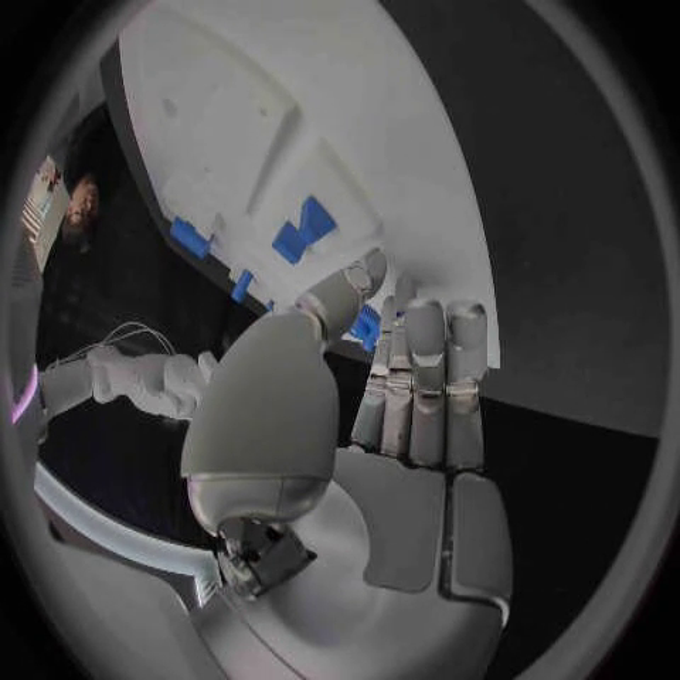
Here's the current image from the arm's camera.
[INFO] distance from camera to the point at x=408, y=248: 11.0 centimeters
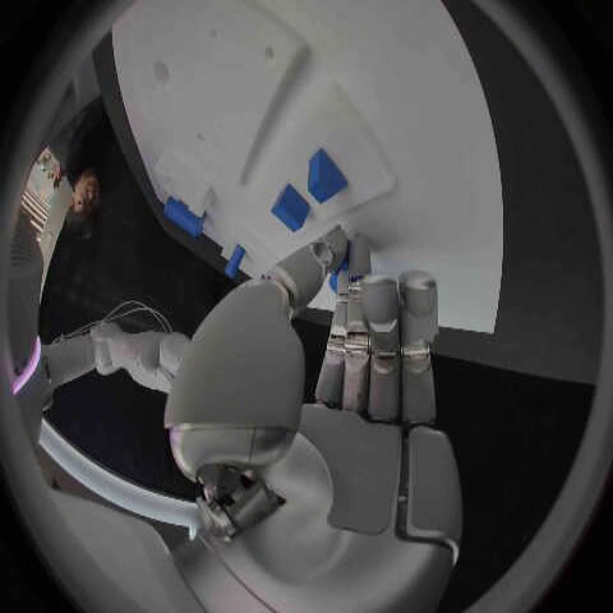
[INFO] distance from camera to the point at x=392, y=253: 12.3 centimeters
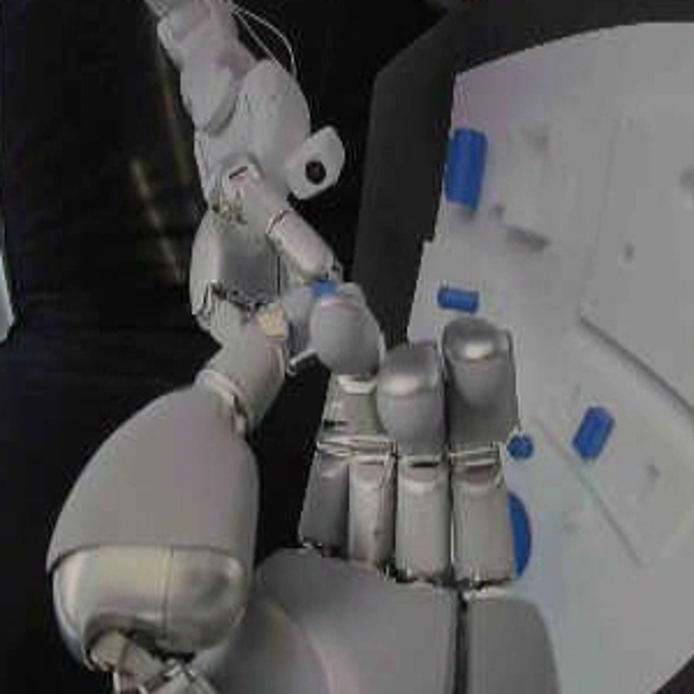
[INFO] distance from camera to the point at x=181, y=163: 98.8 centimeters
